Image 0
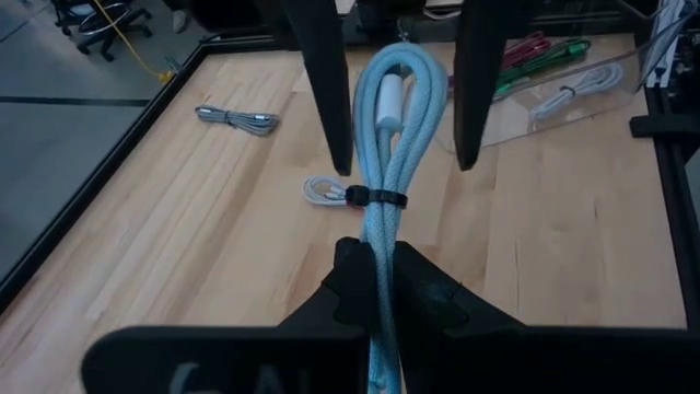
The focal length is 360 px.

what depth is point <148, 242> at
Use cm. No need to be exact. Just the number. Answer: 46
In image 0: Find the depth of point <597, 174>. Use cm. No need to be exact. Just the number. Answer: 37
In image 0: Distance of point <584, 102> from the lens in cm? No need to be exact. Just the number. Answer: 42
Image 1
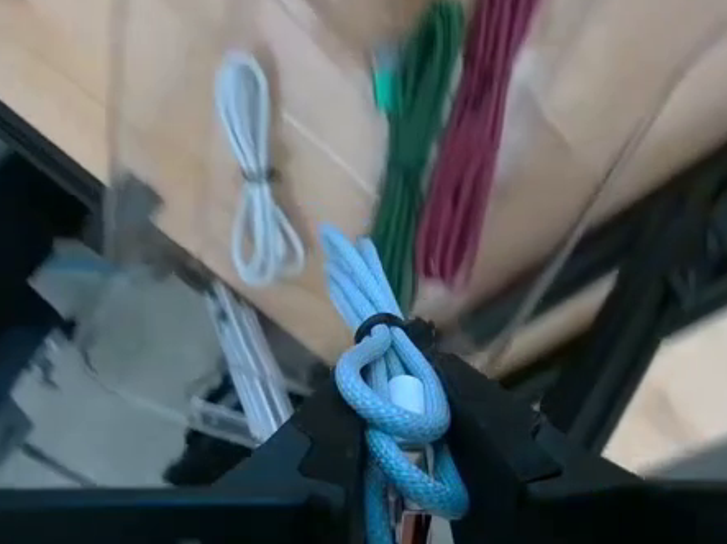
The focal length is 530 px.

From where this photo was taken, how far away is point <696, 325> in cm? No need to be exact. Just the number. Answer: 27
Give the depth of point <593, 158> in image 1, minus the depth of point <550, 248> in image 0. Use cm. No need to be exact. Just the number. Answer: -8
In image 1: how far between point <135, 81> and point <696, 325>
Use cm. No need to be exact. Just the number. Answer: 31
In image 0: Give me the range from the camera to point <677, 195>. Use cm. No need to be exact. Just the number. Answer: 34
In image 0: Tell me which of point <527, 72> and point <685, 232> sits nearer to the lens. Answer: point <685, 232>
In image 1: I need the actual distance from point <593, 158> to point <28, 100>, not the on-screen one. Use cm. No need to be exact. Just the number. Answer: 29
